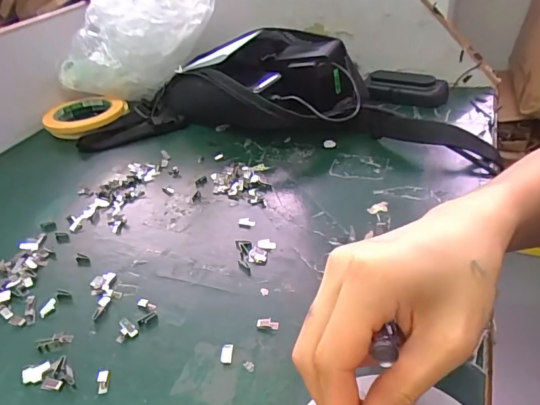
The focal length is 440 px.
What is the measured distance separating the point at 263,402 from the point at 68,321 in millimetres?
161

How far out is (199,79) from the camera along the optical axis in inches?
21.29

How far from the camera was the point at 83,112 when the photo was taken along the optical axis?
65.6 centimetres

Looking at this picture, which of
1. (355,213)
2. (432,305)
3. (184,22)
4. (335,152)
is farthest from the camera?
(184,22)

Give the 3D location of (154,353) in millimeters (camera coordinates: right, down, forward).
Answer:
(-77, 100, 294)

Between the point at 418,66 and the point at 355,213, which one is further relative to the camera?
the point at 418,66

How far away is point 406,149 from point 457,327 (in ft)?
1.016

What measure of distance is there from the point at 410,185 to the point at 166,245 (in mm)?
233

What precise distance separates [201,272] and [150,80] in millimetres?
364

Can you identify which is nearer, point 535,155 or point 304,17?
point 535,155

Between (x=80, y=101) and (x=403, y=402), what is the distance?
24.16 inches

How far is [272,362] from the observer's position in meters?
0.278

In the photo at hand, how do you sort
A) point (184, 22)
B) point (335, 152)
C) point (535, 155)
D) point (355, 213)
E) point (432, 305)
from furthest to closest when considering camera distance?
point (184, 22) > point (335, 152) > point (355, 213) > point (535, 155) > point (432, 305)

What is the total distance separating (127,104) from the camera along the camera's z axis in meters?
0.624

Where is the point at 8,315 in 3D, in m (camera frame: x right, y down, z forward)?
(-0.199, 0.086, 0.336)

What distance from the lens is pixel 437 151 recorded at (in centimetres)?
45.0

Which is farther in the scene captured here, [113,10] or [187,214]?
[113,10]

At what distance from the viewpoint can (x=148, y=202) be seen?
442 millimetres

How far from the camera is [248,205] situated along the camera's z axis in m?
0.420

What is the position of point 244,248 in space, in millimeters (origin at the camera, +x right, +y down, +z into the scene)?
(-21, 38, 364)

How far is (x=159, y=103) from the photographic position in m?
0.609

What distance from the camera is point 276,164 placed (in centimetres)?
47.8

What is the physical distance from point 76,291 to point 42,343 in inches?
1.95
